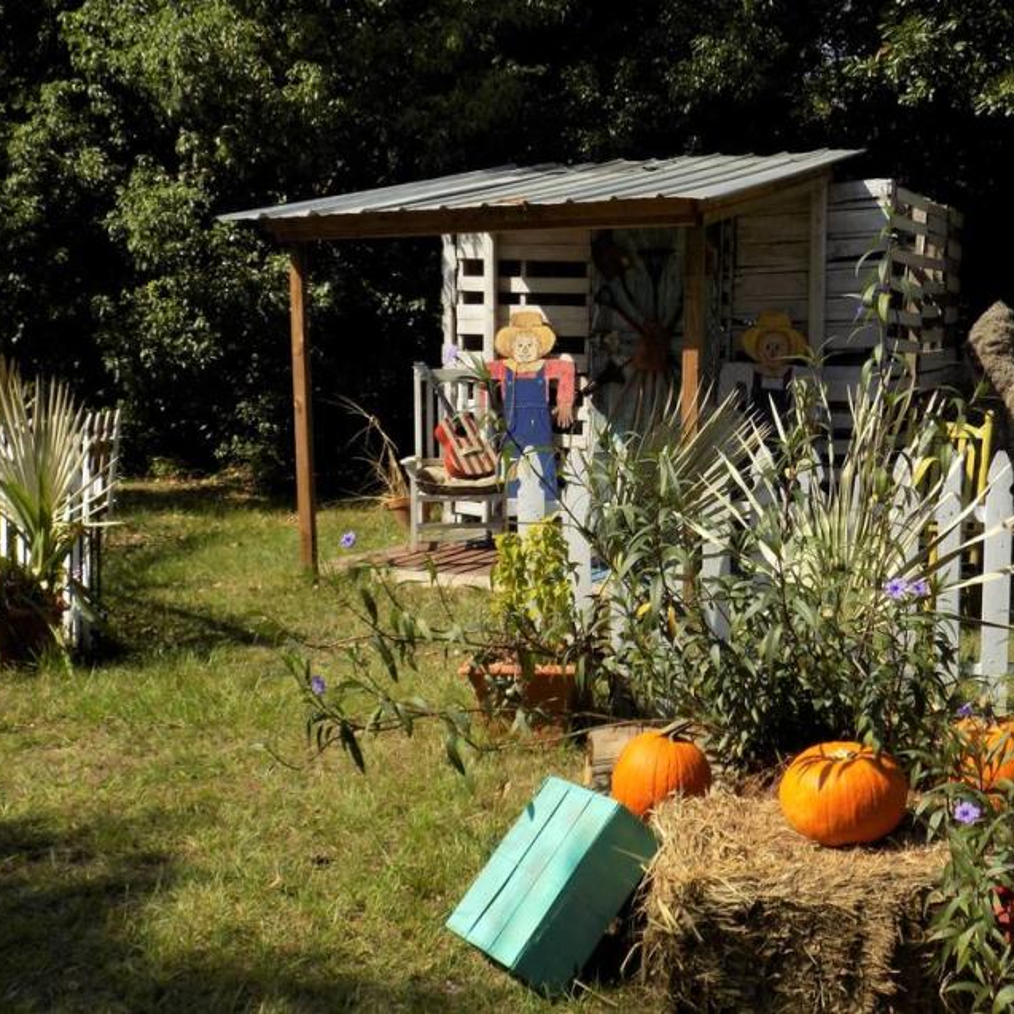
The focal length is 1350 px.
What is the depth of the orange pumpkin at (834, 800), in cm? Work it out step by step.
Edges: (776, 793), (908, 792)
True size ≈ 30.9 cm
Apparent size = √((908 − 776)² + (793 − 792)²) = 132 px
Depth = focal length × true size ÷ apparent size = 1350 × 30.9 ÷ 132 = 316.0 cm
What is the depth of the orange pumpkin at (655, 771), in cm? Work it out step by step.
Edges: (610, 793), (704, 752)
True size ≈ 26.9 cm
Apparent size = √((704 − 610)² + (793 − 752)²) = 103 px
Depth = focal length × true size ÷ apparent size = 1350 × 26.9 ÷ 103 = 352.6 cm
